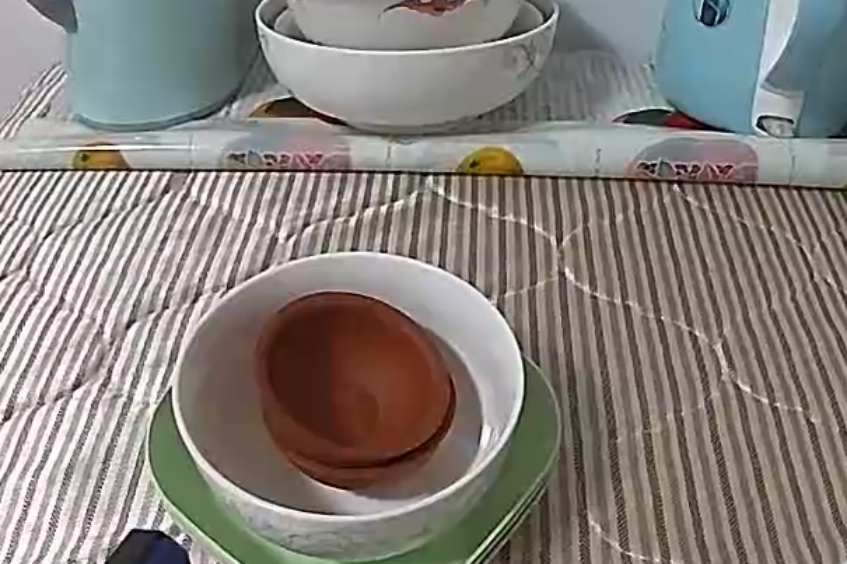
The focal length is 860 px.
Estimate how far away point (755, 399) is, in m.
0.393
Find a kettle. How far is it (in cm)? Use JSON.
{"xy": [149, 10], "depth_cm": 48.7}
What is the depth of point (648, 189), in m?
0.515
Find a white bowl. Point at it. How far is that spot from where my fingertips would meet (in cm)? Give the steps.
Where the fingertips would meet: at (518, 528), depth ~ 13.1 cm
White bowl: at (389, 91), depth ~ 47.6 cm
Ahead = object depth - fingertip depth = 47.6 - 13.1 = 34.5 cm
Right of the fingertips ~ -7.4 cm
Down from the fingertips ~ -15.6 cm
Straight-line distance = sqrt(ahead**2 + right**2 + down**2) = sqrt(34.5**2 + (-7.4)**2 + (-15.6)**2) = 38.6 cm
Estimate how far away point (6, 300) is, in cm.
40.9
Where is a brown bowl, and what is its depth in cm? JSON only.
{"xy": [359, 389], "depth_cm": 31.5}
